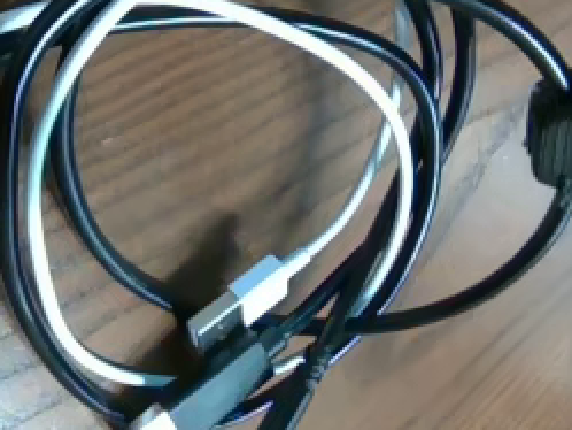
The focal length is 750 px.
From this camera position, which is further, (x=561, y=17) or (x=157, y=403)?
(x=561, y=17)

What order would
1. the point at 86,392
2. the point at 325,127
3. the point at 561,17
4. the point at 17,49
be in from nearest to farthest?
the point at 17,49 < the point at 86,392 < the point at 325,127 < the point at 561,17

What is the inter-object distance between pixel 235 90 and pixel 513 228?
0.143 m

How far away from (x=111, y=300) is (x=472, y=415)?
17.0 cm

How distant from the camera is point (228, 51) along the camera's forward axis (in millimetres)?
173

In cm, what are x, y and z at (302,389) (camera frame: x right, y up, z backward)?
(0.3, -4.1, -17.7)

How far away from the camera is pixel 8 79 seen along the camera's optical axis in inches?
4.77

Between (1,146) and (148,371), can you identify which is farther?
(148,371)

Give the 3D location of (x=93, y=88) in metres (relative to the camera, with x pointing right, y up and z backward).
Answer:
(-0.039, 0.026, -0.148)

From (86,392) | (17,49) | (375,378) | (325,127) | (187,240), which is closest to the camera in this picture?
(17,49)

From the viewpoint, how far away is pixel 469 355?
0.273 meters

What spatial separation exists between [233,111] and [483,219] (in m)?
0.120

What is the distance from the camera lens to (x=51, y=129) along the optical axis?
5.28 inches

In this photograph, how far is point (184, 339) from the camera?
0.578 ft

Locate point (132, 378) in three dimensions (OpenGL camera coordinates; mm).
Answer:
(-33, -35, -158)

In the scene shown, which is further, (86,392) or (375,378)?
(375,378)

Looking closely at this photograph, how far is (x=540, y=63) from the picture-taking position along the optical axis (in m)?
0.148

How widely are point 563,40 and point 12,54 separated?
0.213 meters

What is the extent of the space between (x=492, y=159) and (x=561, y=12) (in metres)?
0.060

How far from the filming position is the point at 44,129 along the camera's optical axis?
0.129m

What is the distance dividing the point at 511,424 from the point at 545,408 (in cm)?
2.7

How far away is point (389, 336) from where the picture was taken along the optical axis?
0.237m

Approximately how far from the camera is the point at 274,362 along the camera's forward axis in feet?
0.601
